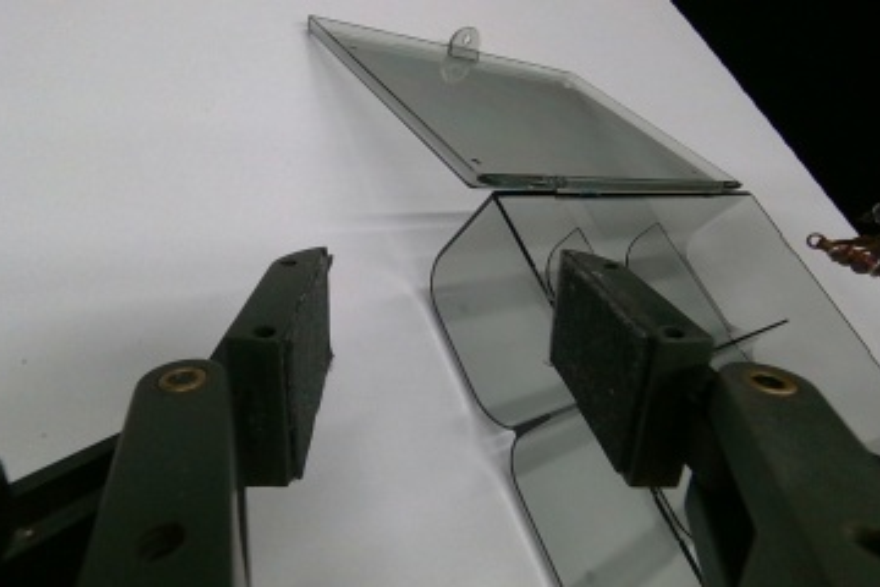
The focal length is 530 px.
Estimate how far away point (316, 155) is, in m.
0.189
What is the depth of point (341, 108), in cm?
20.8
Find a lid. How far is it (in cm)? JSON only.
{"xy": [524, 116], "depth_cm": 23.5}
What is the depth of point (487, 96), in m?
0.243
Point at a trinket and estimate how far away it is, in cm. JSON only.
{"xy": [873, 245], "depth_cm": 21.5}
